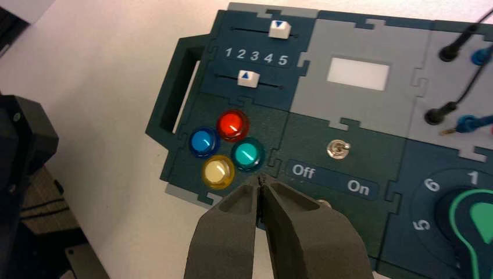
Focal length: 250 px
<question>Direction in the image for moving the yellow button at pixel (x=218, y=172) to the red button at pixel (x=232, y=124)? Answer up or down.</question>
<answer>up</answer>
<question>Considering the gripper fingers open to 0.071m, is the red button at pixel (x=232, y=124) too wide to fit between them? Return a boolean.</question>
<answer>false</answer>
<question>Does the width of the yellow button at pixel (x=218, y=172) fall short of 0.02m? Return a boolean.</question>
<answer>false</answer>
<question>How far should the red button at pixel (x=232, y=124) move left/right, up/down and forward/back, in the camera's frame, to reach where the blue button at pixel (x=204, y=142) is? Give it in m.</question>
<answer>0.028 left, 0.017 down, 0.004 forward</answer>
